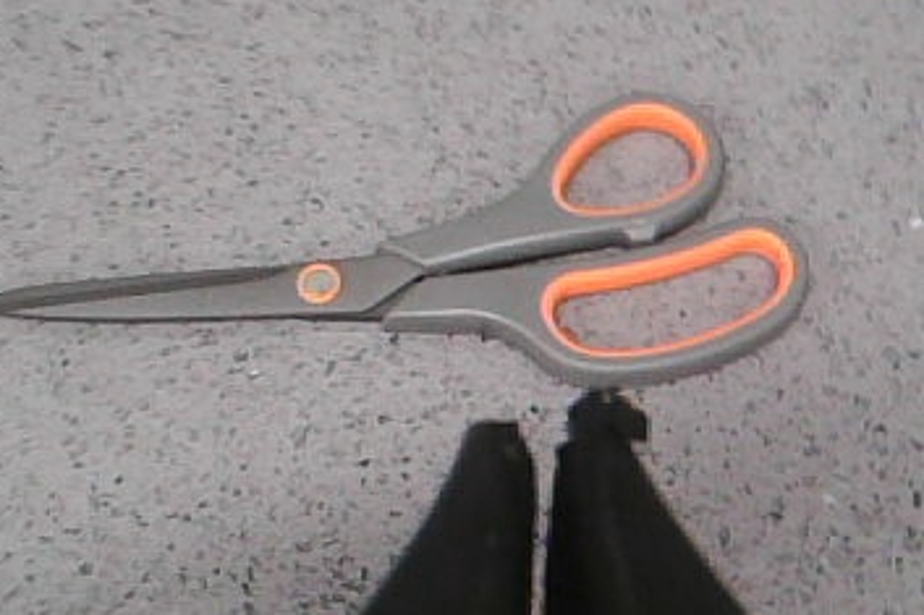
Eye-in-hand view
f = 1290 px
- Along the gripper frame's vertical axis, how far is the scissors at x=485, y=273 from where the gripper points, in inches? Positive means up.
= -2.8
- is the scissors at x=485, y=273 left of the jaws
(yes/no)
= yes
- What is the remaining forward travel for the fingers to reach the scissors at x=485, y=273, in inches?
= 7.7
